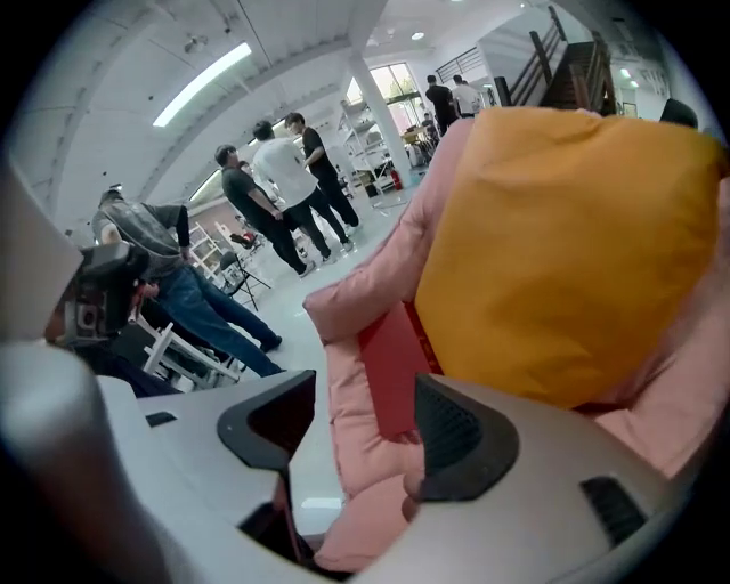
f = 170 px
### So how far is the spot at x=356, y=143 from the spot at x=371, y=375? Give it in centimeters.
Estimated: 401.6 cm.

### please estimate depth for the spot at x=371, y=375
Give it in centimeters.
It's roughly 41.5 cm from the lens.

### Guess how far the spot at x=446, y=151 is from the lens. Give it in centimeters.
About 34.0 cm.

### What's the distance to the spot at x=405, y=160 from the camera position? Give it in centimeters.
Around 272.0 cm.

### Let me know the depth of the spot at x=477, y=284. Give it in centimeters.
21.9 cm or so.

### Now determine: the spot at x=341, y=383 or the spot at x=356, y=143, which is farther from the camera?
My answer is the spot at x=356, y=143.

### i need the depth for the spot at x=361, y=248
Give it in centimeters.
The depth is 198.9 cm.

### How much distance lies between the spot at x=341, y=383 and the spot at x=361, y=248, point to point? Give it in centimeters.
Estimated: 172.3 cm.

